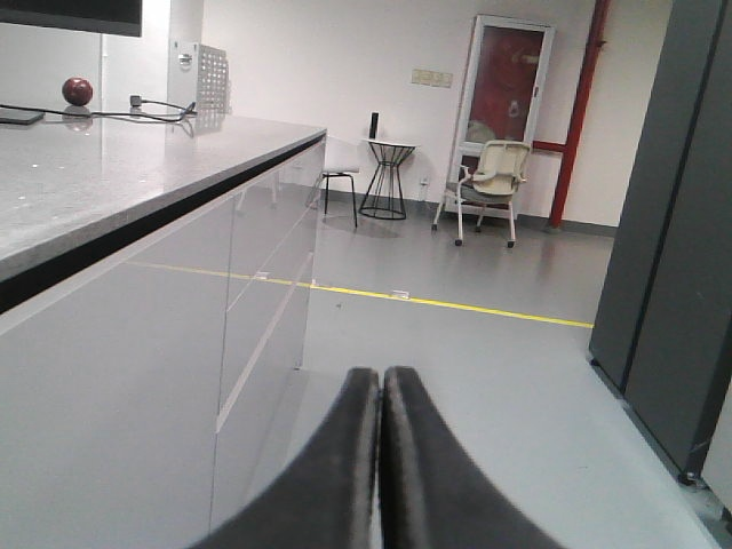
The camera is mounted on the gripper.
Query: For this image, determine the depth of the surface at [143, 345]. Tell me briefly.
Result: From the viewpoint of this photo, the surface at [143, 345] is 23.4 inches away.
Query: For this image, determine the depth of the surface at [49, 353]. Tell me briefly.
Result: From the viewpoint of this photo, the surface at [49, 353] is 16.5 inches away.
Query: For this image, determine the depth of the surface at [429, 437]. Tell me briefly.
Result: From the viewpoint of this photo, the surface at [429, 437] is 3.5 inches away.
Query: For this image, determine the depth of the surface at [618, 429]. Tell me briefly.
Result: From the viewpoint of this photo, the surface at [618, 429] is 83.4 inches away.
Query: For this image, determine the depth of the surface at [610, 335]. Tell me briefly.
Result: From the viewpoint of this photo, the surface at [610, 335] is 97.2 inches away.
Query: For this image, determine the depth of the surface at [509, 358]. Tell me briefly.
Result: From the viewpoint of this photo, the surface at [509, 358] is 102.3 inches away.
